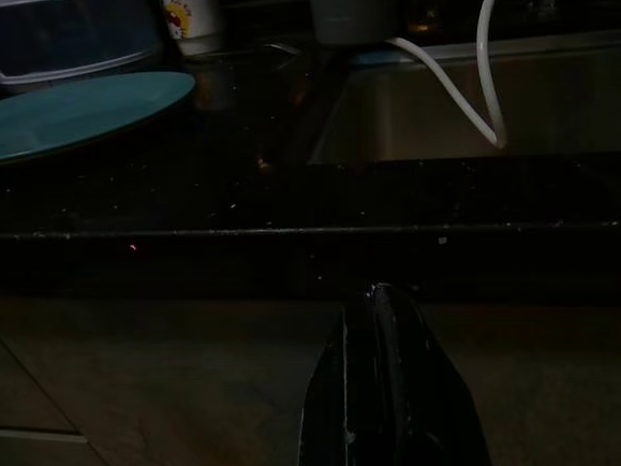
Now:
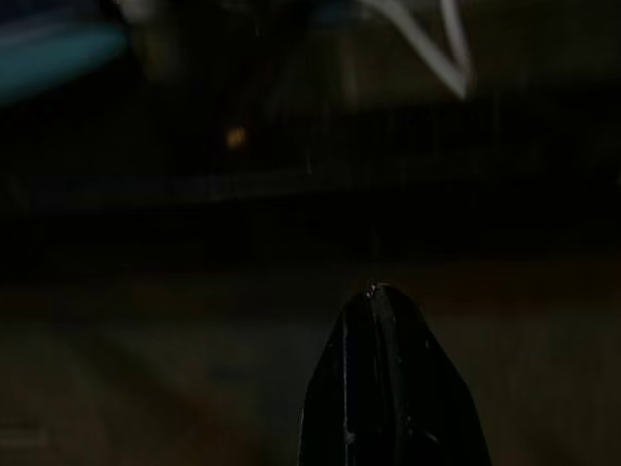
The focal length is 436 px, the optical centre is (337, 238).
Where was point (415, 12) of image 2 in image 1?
[446, 68]
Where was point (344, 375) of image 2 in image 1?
on the gripper
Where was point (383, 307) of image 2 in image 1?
on the gripper
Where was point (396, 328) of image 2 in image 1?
on the gripper
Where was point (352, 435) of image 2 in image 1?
on the gripper
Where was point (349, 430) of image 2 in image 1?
on the gripper
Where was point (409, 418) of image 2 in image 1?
on the gripper
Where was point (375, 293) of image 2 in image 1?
on the gripper
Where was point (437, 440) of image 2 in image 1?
on the gripper
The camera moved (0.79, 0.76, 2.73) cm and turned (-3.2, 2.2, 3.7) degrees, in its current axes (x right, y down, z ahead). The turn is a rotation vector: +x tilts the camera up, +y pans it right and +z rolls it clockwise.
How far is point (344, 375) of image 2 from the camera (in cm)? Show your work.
Same point in image 1: it moves with the camera, so can't triangulate
Depth ≈ 7.8 cm
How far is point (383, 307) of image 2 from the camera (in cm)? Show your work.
Same point in image 1: it moves with the camera, so can't triangulate
Depth ≈ 9.4 cm
